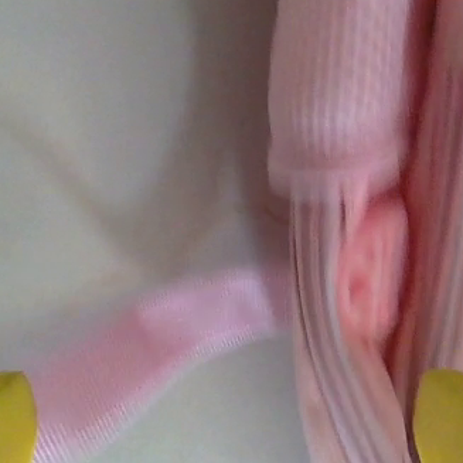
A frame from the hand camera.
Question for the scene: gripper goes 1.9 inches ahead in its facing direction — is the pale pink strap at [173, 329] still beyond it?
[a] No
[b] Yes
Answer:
[b]
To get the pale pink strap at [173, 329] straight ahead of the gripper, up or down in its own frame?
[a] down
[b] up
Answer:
[a]
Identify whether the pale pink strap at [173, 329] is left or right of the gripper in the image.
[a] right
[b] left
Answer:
[b]
